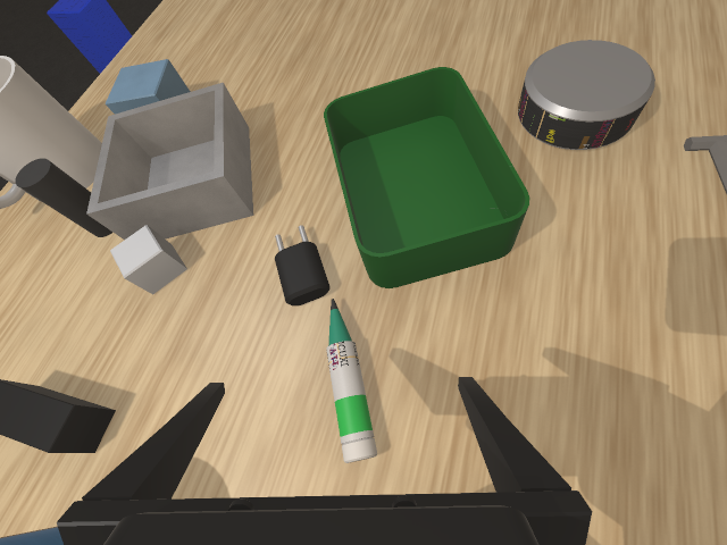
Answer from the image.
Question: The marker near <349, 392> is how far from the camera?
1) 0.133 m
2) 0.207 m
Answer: 2

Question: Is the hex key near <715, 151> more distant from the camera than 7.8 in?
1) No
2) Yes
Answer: 2

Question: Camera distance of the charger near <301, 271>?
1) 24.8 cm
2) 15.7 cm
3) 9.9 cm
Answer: 1

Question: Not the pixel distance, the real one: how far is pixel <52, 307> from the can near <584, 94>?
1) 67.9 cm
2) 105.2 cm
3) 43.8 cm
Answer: 3

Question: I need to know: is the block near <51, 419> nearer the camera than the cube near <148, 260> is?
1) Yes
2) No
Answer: 1

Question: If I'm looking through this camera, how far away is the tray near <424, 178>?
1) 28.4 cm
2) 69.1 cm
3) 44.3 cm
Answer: 1

